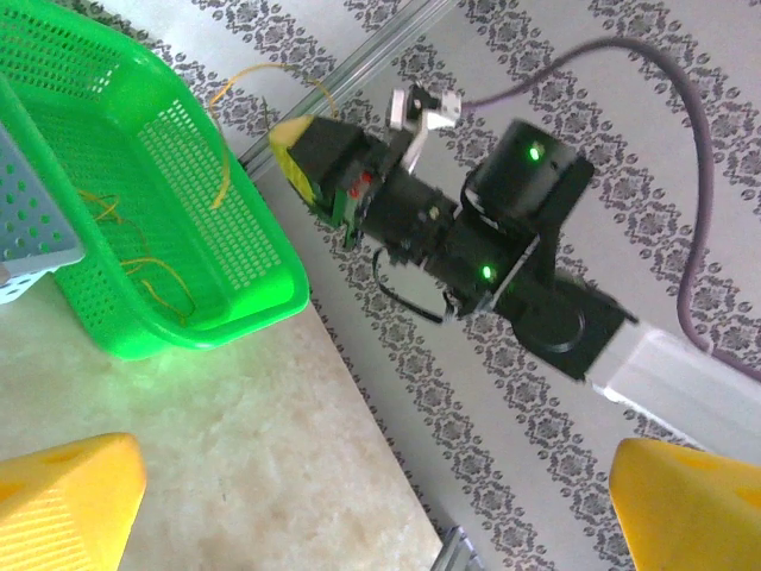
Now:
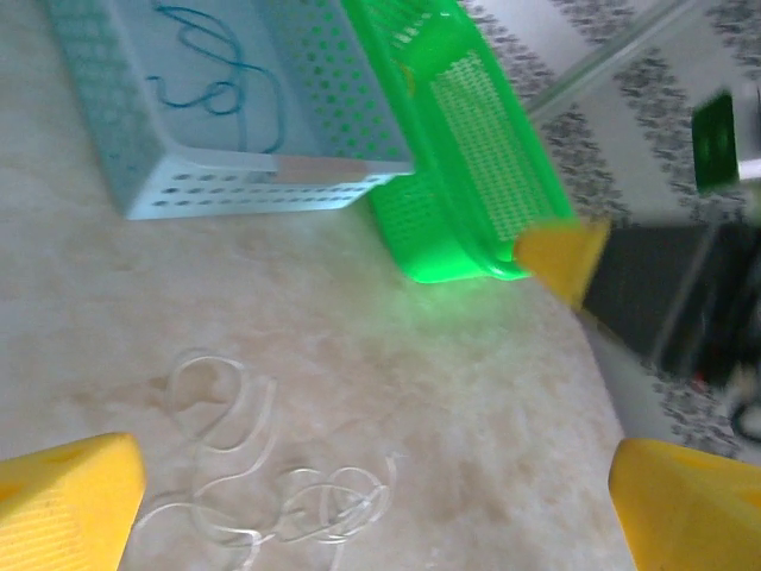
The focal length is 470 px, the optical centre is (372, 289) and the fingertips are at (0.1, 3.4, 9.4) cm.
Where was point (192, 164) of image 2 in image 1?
out of view
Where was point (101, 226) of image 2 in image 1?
out of view
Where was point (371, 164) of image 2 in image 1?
[15, 265]
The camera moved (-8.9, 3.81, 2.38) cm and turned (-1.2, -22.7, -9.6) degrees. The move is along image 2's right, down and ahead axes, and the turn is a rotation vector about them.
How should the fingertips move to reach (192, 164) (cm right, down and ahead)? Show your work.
Same point in image 1: out of view, so can't triangulate
Estimated depth: about 22.5 cm
Right of the camera = (x - centre x) * depth / focal length = (192 - 372) * 22.5 / 470 = -8.6 cm
Down from the camera = (y - centre y) * depth / focal length = (164 - 289) * 22.5 / 470 = -6.0 cm
Offset = (right, down, depth) - fingertips = (-8.6, -6.0, 22.5) - (0.1, 3.4, 9.4) = (-8.7, -9.4, 13.1) cm
Would the fingertips close on that exact spot? no
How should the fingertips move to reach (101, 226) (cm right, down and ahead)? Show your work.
Same point in image 1: out of view, so can't triangulate
Estimated depth: about 26.5 cm
Right of the camera: about -15.5 cm
Down from the camera: about -3.6 cm
Offset = (right, down, depth) - fingertips = (-15.5, -3.6, 26.5) - (0.1, 3.4, 9.4) = (-15.6, -7.0, 17.1) cm
Would the fingertips close on that exact spot? no
